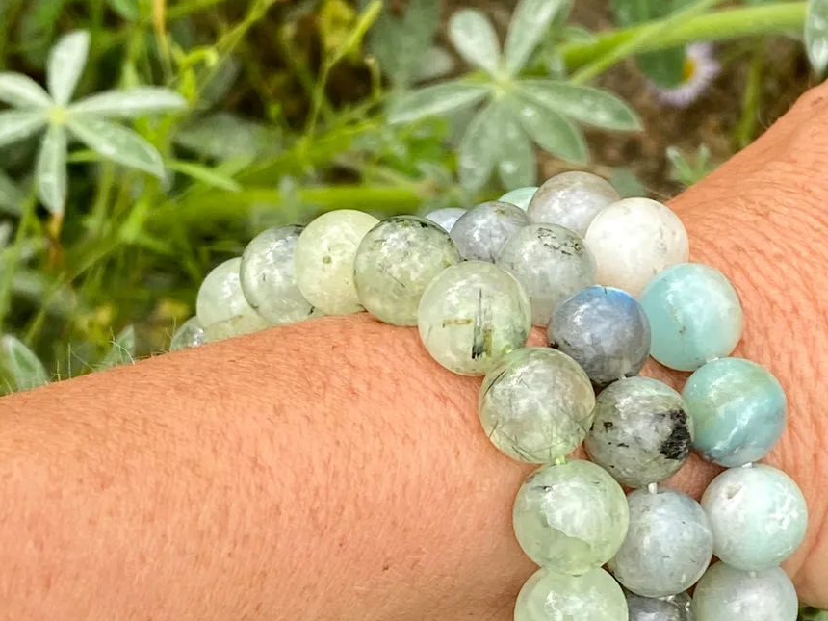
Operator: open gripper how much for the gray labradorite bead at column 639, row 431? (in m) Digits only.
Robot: 0.012
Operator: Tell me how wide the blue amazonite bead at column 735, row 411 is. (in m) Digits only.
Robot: 0.013
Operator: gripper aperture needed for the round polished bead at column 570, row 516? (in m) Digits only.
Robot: 0.013
